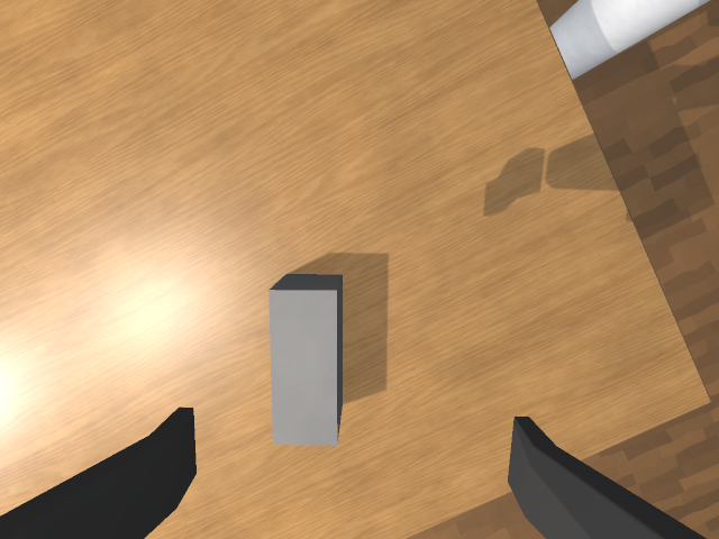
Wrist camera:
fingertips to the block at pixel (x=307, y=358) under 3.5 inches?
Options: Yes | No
No
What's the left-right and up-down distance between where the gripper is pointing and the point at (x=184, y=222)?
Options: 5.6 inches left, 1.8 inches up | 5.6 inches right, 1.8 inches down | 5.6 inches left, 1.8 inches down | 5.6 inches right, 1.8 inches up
5.6 inches left, 1.8 inches up
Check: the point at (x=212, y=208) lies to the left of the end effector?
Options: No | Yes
Yes
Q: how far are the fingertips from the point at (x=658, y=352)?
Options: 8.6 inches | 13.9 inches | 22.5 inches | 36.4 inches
13.9 inches
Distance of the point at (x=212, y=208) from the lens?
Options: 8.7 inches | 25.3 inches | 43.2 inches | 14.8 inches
14.8 inches
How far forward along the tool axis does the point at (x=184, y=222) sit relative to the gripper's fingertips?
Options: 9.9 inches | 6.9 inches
9.9 inches
